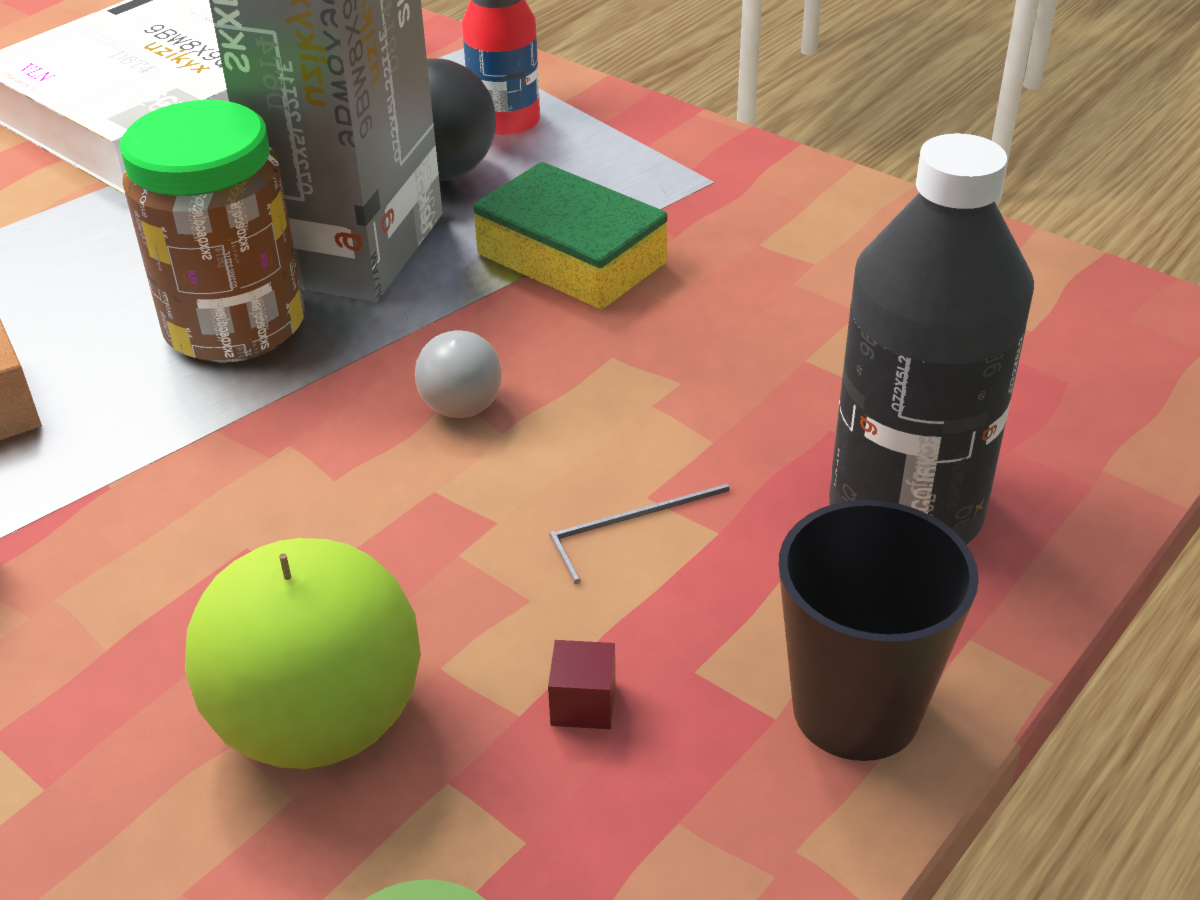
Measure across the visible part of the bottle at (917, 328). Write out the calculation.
Physical size ≈ 6.4 cm
Opposite edges: (850, 314), (1020, 350)
Size in the image = √((1020 - 850)² + (350 - 314)²) = 174 px
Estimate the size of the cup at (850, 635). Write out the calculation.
Physical size ≈ 9.0 cm
Opposite edges: (807, 736), (906, 506)
Size in the image = √((906 - 807)² + (736 - 506)²) = 250 px
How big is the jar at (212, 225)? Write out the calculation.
Physical size ≈ 12.1 cm
Opposite edges: (182, 102), (246, 358)
Size in the image = √((246 - 182)² + (358 - 102)²) = 264 px
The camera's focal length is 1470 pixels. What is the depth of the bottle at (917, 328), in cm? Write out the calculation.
Depth = focal length · physical size / size in the image = 1470 · 6.4 / 174 = 54.1 cm
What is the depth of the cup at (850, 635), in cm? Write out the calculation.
Depth = focal length · physical size / size in the image = 1470 · 9.0 / 250 = 52.9 cm
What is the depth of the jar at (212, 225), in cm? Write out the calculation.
Depth = focal length · physical size / size in the image = 1470 · 12.1 / 264 = 67.4 cm
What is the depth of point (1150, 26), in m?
2.60
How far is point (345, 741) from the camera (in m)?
0.50
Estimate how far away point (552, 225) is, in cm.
74.2
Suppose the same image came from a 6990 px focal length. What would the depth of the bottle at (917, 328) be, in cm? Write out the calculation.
Depth = focal length · physical size / size in the image = 6990 · 6.4 / 174 = 257.1 cm
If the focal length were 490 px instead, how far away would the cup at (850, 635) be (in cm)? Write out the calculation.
Depth = focal length · physical size / size in the image = 490 · 9.0 / 250 = 17.6 cm
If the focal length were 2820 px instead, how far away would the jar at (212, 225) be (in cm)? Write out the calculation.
Depth = focal length · physical size / size in the image = 2820 · 12.1 / 264 = 129.2 cm
